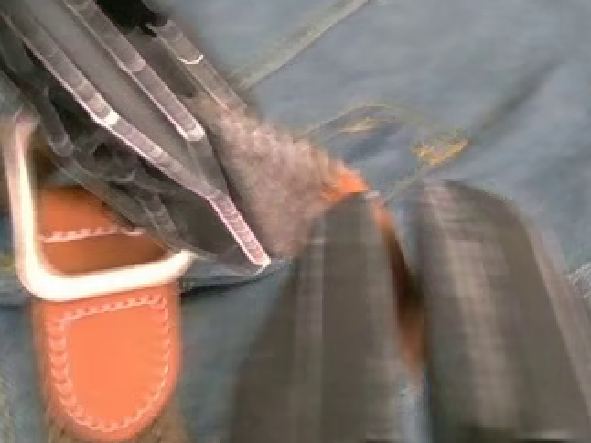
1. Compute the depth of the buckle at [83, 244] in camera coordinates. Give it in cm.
18.0cm
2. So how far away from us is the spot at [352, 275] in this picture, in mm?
73mm
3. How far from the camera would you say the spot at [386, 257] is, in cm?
7.7cm
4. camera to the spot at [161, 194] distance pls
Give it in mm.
145mm
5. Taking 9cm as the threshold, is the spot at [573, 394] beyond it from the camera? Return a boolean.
false
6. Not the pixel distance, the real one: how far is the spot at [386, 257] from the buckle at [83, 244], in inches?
4.7in
